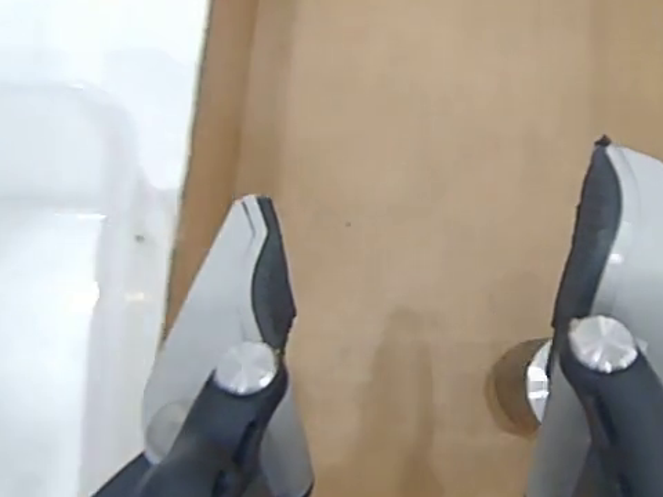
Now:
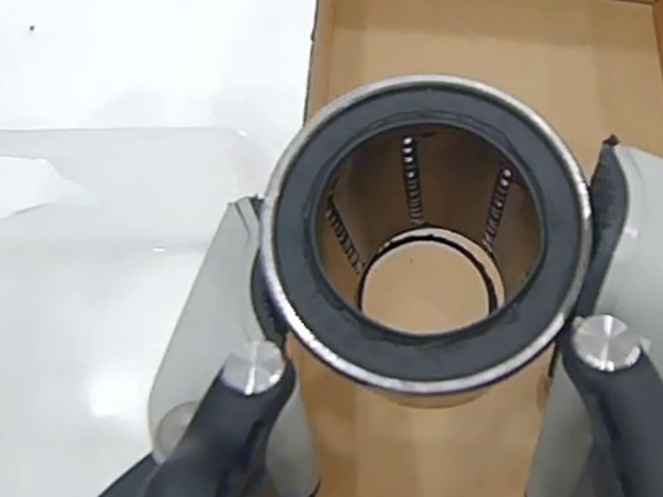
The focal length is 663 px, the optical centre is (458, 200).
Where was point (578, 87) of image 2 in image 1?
[567, 10]
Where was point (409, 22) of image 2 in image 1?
out of view
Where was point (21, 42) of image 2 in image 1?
out of view
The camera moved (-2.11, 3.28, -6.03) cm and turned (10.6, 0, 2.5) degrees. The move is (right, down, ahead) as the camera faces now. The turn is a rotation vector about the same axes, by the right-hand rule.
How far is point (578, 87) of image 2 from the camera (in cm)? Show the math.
Same point in image 1: (567, 10)
Lens distortion: small
Without the rotation = (567, 10) rotated by (-10.6, 0, -2.5) degrees = (558, 133)
Parallax in y = 133 - 87 = 46 px
Pixels from centre = 133 - 200 = -67 px
Depth = (focal length × move down - pixels from centre × move ahead) / parallax = (663 × 3.28 - (-67) × (-6.03)) / 46 = (2174.64 - 404.01) / 46 = 1770.63 / 46 = 38.5 cm
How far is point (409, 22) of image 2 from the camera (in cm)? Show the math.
Same point in image 1: out of view, so can't triangulate
Depth by eye ≈ 39.5 cm
